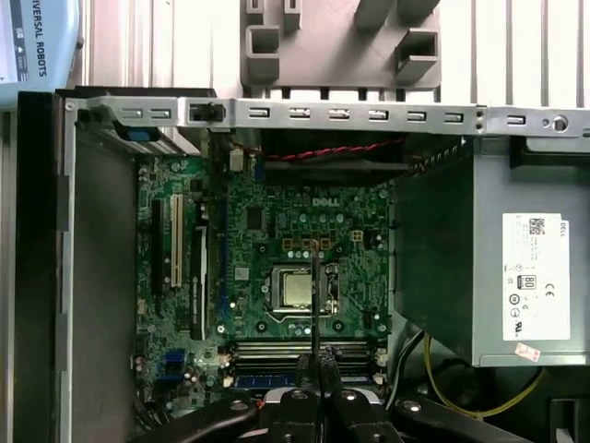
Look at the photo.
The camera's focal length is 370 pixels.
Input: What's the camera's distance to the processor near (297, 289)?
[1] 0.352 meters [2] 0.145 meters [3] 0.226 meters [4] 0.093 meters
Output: 1
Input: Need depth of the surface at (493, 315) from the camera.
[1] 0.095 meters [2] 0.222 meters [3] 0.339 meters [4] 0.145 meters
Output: 2
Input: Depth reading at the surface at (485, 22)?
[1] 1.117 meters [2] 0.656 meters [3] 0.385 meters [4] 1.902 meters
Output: 3
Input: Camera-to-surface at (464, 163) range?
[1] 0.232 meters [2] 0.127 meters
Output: 1
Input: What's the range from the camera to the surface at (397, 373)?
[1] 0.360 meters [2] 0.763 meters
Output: 1
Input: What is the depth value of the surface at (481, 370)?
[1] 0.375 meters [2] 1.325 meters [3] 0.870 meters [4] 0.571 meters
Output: 1
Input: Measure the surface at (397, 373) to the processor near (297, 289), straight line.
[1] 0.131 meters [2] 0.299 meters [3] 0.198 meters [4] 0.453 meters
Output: 1
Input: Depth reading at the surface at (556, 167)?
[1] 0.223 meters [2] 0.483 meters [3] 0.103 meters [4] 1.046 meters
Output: 1
